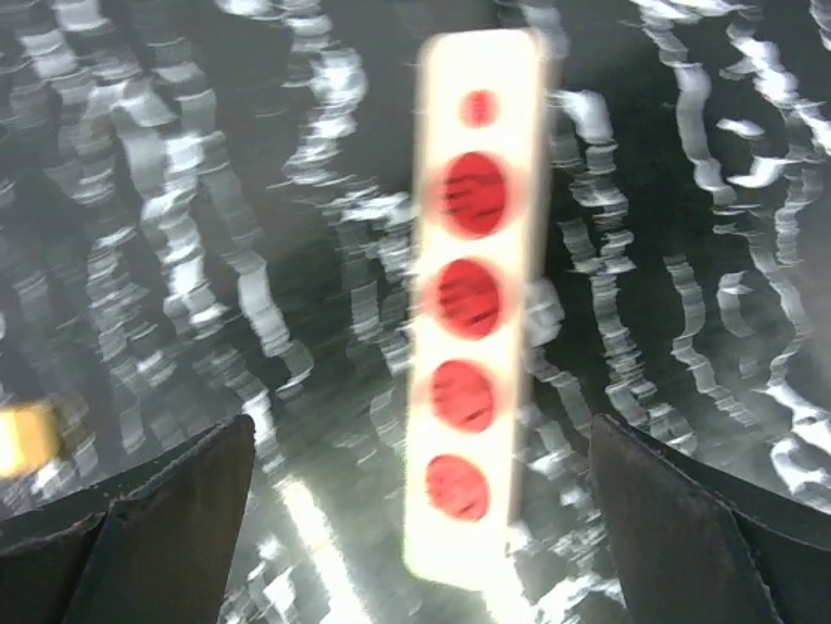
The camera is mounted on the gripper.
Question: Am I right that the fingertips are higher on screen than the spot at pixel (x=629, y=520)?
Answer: yes

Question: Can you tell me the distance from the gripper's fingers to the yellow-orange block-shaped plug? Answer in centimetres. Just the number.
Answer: 36.8

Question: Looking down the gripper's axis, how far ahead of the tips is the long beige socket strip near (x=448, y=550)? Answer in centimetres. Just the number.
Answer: 3.0

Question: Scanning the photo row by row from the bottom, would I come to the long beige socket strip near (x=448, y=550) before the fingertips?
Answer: yes

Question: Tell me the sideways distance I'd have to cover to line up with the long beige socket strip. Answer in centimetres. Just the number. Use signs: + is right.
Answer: 1.2

